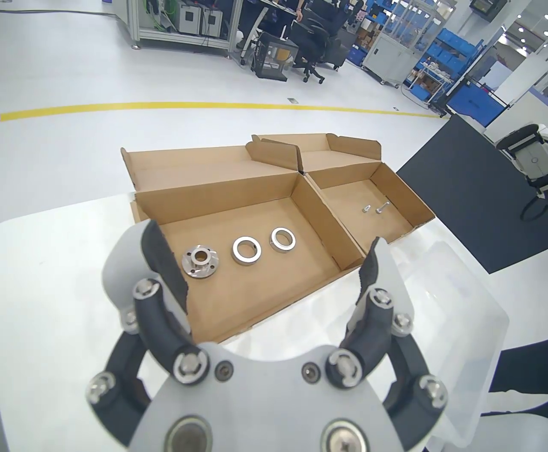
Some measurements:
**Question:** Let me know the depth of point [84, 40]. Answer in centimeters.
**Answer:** 189.8 cm

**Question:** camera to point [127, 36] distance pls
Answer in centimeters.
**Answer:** 217.9 cm

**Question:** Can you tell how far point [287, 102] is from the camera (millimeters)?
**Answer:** 2514 mm

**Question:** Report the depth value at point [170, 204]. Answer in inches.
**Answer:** 13.0 in

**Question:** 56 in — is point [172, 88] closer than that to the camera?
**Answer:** No

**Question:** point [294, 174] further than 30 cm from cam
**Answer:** Yes

